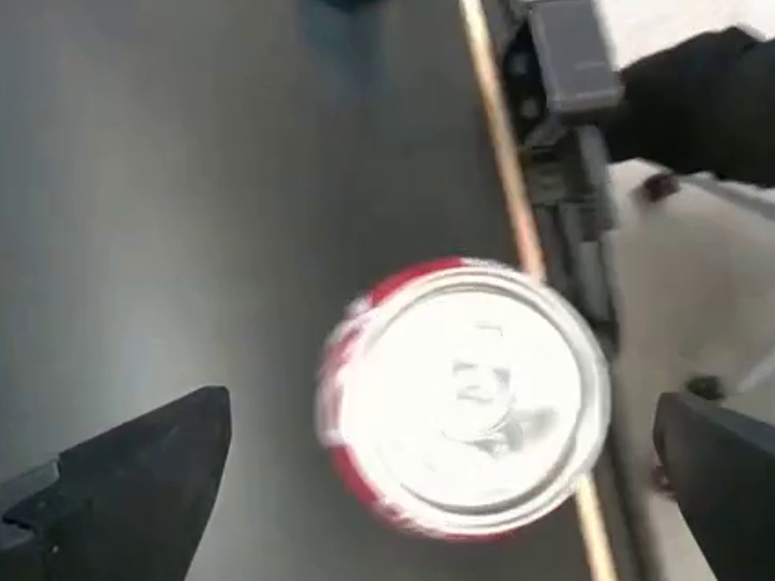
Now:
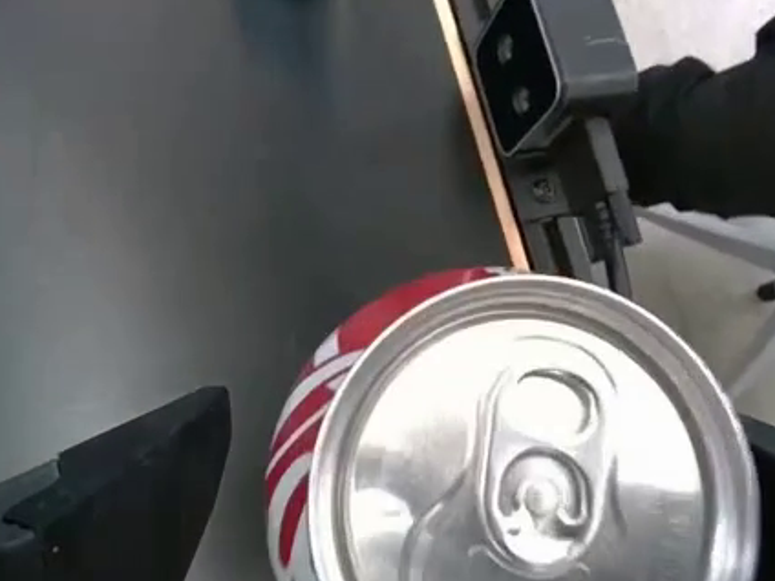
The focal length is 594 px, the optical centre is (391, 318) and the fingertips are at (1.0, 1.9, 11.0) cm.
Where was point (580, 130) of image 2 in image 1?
[573, 135]
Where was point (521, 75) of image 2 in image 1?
[528, 87]
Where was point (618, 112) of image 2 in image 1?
[606, 119]
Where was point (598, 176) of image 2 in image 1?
[585, 173]
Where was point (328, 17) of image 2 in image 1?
[380, 28]
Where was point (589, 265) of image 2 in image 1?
[581, 244]
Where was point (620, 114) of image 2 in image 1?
[609, 120]
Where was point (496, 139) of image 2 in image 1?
[514, 134]
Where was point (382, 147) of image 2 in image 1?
[418, 141]
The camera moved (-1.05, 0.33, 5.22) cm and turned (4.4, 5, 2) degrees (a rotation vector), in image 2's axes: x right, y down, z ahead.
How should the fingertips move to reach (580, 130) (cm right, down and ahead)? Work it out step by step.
Match in image 1: (573, 135)
Lens distortion: small
With the camera's turn undone = (573, 135) rotated by (-4.4, -5, -2) degrees = (509, 182)
Shift in x = 509 - 580 = -71 px
Pixels from centre = 509 - 391 = 118 px
Depth = (focal length * move right - pixels from centre * move ahead) / shift = (594 * (-1.05) - 118 * 5.22) / (-71) = (-623.7 - 615.96) / (-71) = -1239.66 / (-71) = 17.5 cm
Right of the camera = (x - centre x) * depth / focal length = (580 - 391) * 17.5 / 594 = 5.6 cm
Down from the camera = (y - centre y) * depth / focal length = (130 - 318) * 17.5 / 594 = -5.5 cm
From the fingertips = (right, down, depth) - fingertips = (5.6, -5.5, 17.5) - (1.0, 1.9, 11.0) = (4.6, -7.4, 6.5) cm
Would closing now pinch that exact spot? no
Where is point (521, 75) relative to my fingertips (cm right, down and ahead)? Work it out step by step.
Match in image 1: (528, 87)
Lens distortion: small
With the camera's turn undone = (528, 87) rotated by (-4.4, -5, -2) degrees = (465, 138)
Shift in y = 138 - 75 = 63 px
Pixels from centre = 138 - 318 = -180 px
Depth = (focal length * move down - pixels from centre * move ahead) / shift = (594 * 0.33 - (-180) * 5.22) / 63 = (196.02 - (-939.6)) / 63 = 1135.62 / 63 = 18.0 cm
Right of the camera = (x - centre x) * depth / focal length = (521 - 391) * 18.0 / 594 = 3.9 cm
Down from the camera = (y - centre y) * depth / focal length = (75 - 318) * 18.0 / 594 = -7.4 cm
From the fingertips = (right, down, depth) - fingertips = (3.9, -7.4, 18.0) - (1.0, 1.9, 11.0) = (2.9, -9.3, 7.0) cm
Would closing now pinch that exact spot? no
